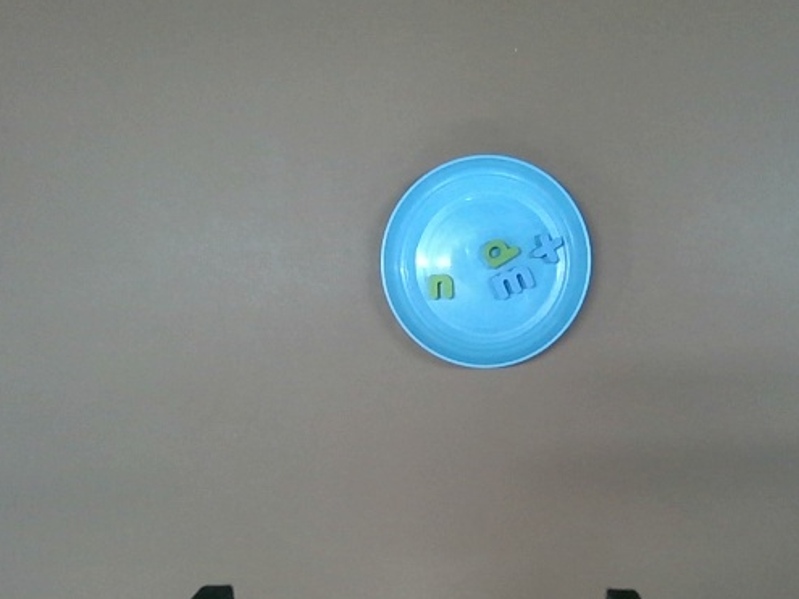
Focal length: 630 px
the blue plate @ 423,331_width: 199 mm
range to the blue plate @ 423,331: 608 mm
